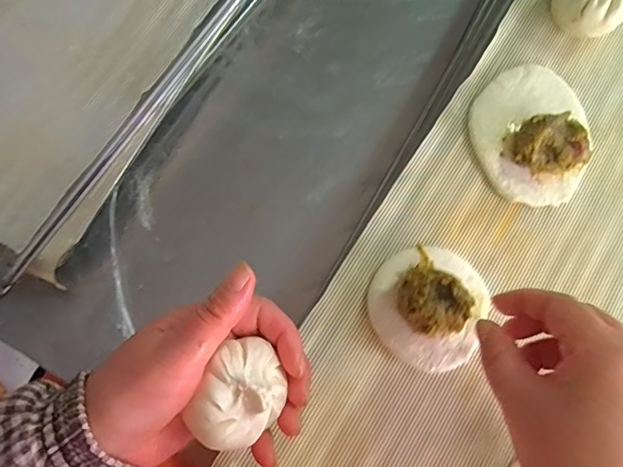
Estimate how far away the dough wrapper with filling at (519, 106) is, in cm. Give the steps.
Opposite edges: (530, 63), (530, 206)
Actual size ~ 10.5 cm
Apparent size = 206 - 63 = 143 px
Focal length ~ 470 px
Distance = focal length * actual size / apparent size = 470 * 10.5 / 143 = 34.5 cm
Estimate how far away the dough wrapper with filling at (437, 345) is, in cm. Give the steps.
Opposite edges: (428, 246), (428, 373)
Actual size ~ 8.1 cm
Apparent size = 373 - 246 = 127 px
Distance = focal length * actual size / apparent size = 470 * 8.1 / 127 = 30.0 cm
